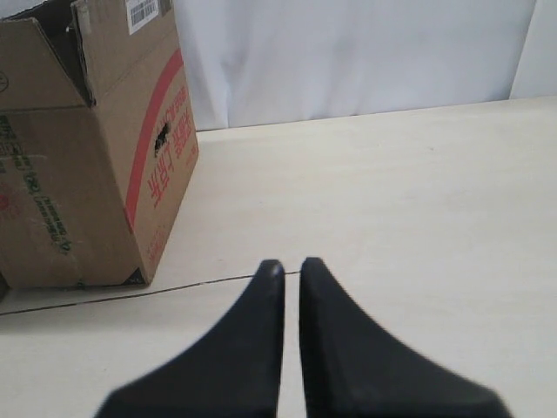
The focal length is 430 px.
**distance camera pixel (216,228)
Measure in mm. Digits only.**
468

**Of pixel (364,260) and pixel (517,325), which sits deeper in the scene?**
pixel (364,260)

**Which one is less deep in the scene, pixel (149,310) or pixel (545,86)?**
pixel (149,310)

**What is the distance between the camera and the narrow box near (78,192) in mm? Digits only.**
343

**distance camera pixel (60,397)
Measure in mm. Digits only.**
312

**What's the depth to pixel (153,310) in mm? Digits only.**
376

**What's the spatial distance between the narrow box near (78,192) and pixel (517,325) in mm? Digits only.**
356

